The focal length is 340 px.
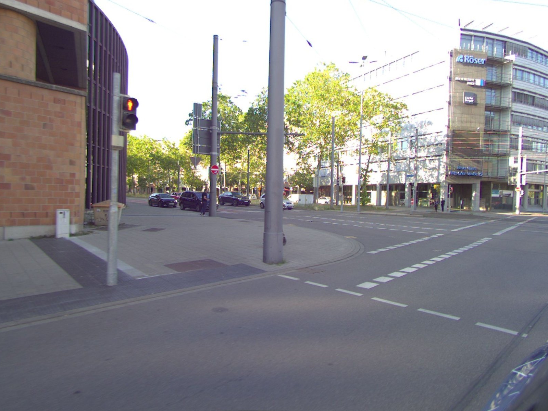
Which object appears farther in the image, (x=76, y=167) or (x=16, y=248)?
(x=76, y=167)

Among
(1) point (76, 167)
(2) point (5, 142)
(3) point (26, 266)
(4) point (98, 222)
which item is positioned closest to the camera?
(3) point (26, 266)

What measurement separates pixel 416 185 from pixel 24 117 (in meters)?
48.2

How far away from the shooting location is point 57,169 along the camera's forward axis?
10073 mm

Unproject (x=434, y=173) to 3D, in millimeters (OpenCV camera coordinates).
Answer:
(23285, -4504, 51562)

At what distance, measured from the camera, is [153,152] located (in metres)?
58.9

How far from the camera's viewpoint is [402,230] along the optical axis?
16.4m

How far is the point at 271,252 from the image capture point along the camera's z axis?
796 centimetres

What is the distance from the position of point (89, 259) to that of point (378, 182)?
58003 mm

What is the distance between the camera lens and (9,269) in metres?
6.17

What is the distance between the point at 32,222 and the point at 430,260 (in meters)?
11.1

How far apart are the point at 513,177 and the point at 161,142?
55.3 meters

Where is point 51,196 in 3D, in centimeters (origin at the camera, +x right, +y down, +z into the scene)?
(-683, -28, 999)

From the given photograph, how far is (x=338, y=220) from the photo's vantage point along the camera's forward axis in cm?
2096

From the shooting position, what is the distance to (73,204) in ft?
34.2

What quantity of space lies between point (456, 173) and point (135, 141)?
57172 millimetres

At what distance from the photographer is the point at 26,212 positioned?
9516 millimetres

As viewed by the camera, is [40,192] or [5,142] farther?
[40,192]

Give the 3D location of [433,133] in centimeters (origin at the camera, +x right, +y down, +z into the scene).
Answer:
(2332, -1021, 5173)

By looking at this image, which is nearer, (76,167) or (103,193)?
(76,167)

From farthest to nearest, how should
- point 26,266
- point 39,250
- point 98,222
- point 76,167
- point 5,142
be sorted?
point 98,222 > point 76,167 > point 5,142 > point 39,250 > point 26,266

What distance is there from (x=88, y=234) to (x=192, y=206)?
60.2ft

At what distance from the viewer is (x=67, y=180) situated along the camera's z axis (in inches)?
405
